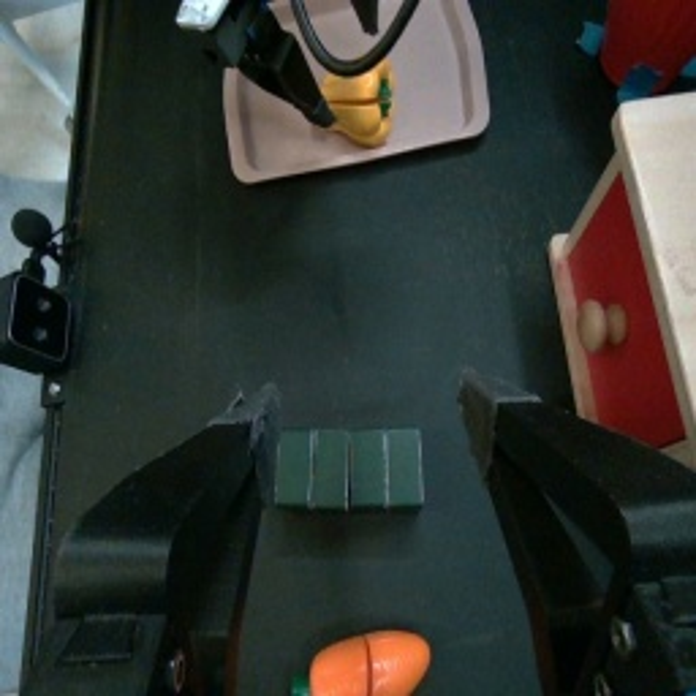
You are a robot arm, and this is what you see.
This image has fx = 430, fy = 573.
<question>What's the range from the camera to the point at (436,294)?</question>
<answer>12.6 inches.</answer>
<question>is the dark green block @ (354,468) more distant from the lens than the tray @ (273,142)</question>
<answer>No.</answer>
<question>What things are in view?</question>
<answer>Green blocks, toy carrot, yellow toy pepper, tray, wooden cabinet, gripper jaws</answer>
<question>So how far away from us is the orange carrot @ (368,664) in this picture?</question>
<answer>8.9 inches.</answer>
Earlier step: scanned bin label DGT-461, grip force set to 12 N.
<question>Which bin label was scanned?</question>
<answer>DGT-461</answer>
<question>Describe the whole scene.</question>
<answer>Two black gripper jaws reach over a black table on either side of a row of dark green blocks, with an orange toy carrot closer to the camera. Farther away, another black arm reaches over a pinkish tray holding a yellow toy pepper. A wooden cabinet with a red drawer stands on the right.</answer>
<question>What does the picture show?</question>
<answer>A robot gripper is open around dark green blocks on a black table, with toy vegetables and a tray nearby.</answer>
